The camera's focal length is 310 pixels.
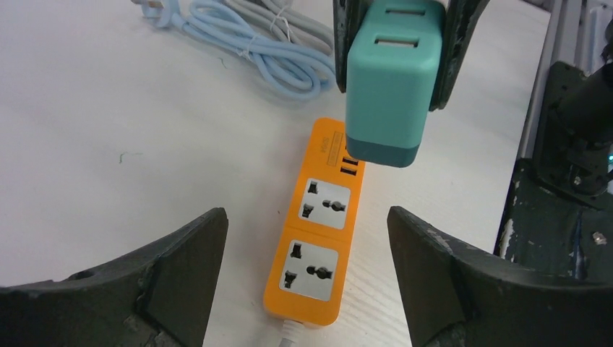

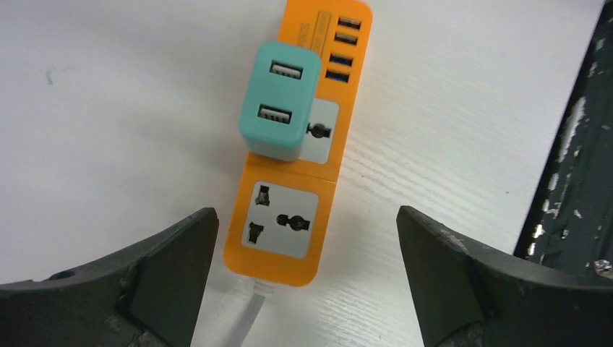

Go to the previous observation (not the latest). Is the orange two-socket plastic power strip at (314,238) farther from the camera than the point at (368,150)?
Yep
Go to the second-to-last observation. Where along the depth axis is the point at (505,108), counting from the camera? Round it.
Around 0.35 m
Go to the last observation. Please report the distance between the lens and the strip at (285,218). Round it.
Around 0.16 m
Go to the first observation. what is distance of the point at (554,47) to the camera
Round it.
Around 0.42 m
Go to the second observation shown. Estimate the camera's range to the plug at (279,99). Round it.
Around 0.12 m
